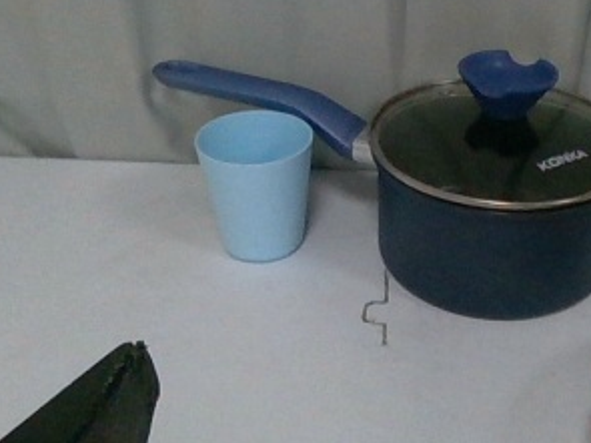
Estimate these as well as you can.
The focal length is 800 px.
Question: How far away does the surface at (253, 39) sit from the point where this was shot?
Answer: 0.571 m, roughly.

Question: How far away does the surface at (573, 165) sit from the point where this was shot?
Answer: 0.460 m, roughly.

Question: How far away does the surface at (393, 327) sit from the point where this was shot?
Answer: 0.496 m, roughly.

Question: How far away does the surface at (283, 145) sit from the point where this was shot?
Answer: 0.556 m, roughly.

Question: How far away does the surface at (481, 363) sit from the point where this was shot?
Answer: 0.463 m, roughly.

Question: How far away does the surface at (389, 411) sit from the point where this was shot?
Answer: 0.436 m, roughly.

